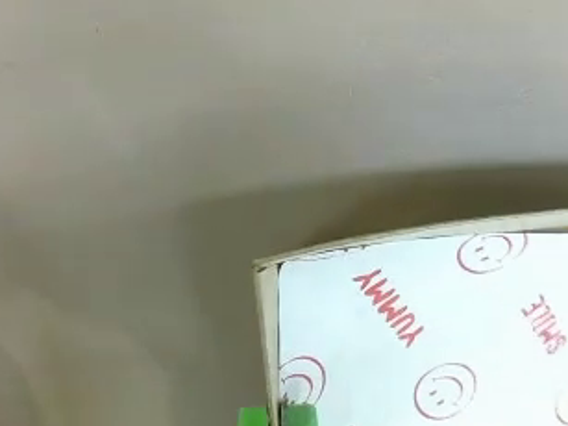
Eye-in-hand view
- What distance separates the paper liner at (500,362) from the camera, in cm?
- 16.4 cm.
- I'd like to know the distance between the paper liner at (500,362) and point (143,415). In cm, please.
- 9.4 cm.
- How far is point (180,265) away from point (326,84), in cm?
- 5.5 cm.
- What's the depth to point (326,84), in cm?
- 15.1 cm.
- Estimate the camera's range to point (522,239). In cm, please.
- 15.7 cm.
- Estimate the real-world distance between point (444,338) and point (191,156). In cm, please.
- 7.5 cm.
- distance from point (34,369) to point (522,239), in cm?
- 12.7 cm.
